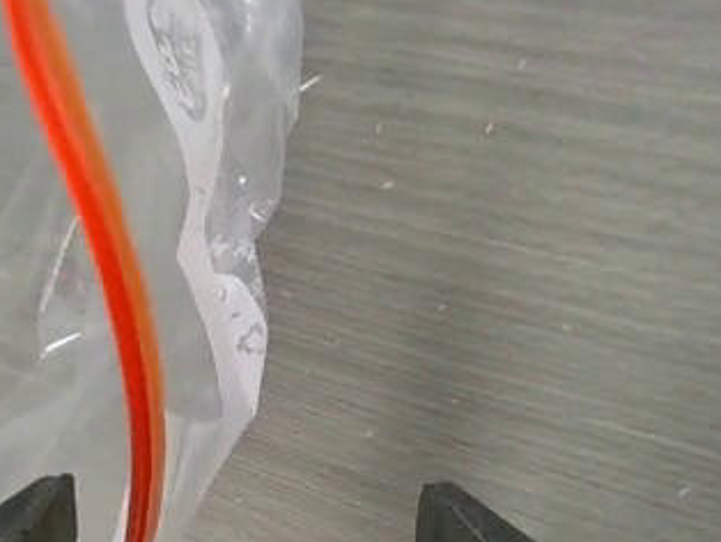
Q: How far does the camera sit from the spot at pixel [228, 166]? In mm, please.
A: 380 mm
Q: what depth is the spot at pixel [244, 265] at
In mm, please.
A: 364 mm
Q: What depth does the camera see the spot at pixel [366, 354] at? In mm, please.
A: 339 mm
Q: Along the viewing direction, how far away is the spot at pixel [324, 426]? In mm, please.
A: 335 mm
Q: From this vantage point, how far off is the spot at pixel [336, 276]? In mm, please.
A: 352 mm
